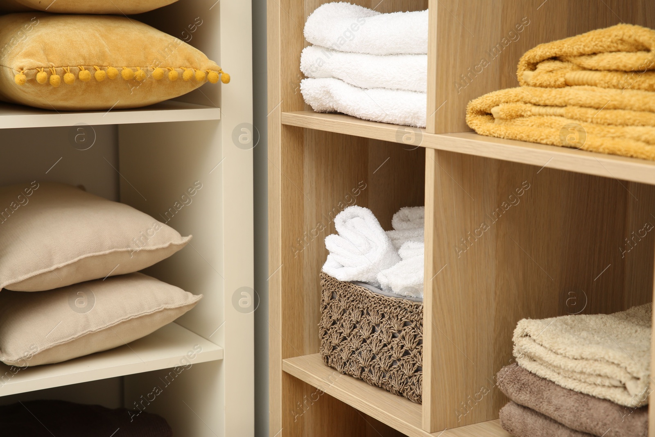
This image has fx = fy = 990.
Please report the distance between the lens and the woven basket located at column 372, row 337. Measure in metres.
1.76
